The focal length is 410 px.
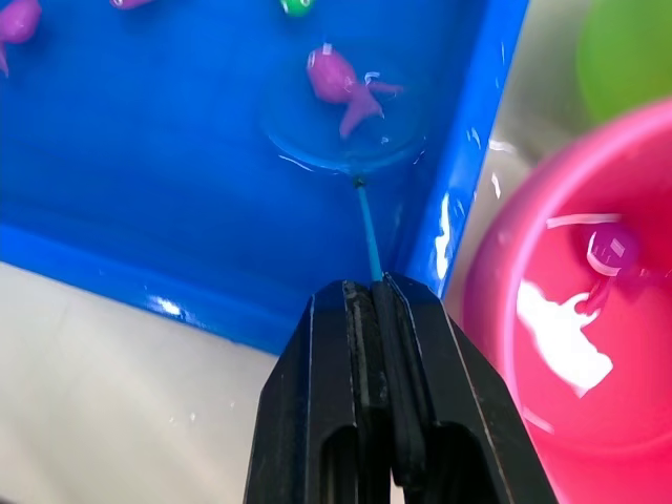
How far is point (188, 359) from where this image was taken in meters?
0.181

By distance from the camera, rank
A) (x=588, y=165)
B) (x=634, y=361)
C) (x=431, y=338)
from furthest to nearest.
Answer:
(x=634, y=361) → (x=588, y=165) → (x=431, y=338)

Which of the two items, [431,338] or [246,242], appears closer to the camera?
[431,338]

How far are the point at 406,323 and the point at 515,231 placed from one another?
0.149 ft

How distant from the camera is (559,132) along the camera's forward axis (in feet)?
0.581

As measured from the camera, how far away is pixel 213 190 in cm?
17.7

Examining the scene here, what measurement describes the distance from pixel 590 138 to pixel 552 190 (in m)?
0.018

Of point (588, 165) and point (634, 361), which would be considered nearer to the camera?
point (588, 165)

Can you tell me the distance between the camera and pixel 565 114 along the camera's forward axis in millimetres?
179

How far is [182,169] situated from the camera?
18.1 cm

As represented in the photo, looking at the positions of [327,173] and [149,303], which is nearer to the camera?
[149,303]

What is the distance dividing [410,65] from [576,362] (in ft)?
0.446

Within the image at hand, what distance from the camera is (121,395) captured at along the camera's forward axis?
0.604 ft

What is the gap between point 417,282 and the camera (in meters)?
0.079

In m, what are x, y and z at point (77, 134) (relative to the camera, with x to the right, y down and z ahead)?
(-0.119, -0.053, 0.189)

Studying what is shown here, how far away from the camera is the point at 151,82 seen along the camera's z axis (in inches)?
7.47

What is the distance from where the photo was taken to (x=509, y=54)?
0.113 metres

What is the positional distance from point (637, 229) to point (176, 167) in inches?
7.45

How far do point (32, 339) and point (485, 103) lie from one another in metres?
0.216

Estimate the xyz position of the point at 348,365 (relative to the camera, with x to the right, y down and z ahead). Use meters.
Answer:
(0.002, 0.017, 0.061)

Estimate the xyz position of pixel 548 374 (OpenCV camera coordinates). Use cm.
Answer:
(8.2, 4.8, 15.8)

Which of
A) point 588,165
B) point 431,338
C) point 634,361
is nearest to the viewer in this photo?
point 431,338
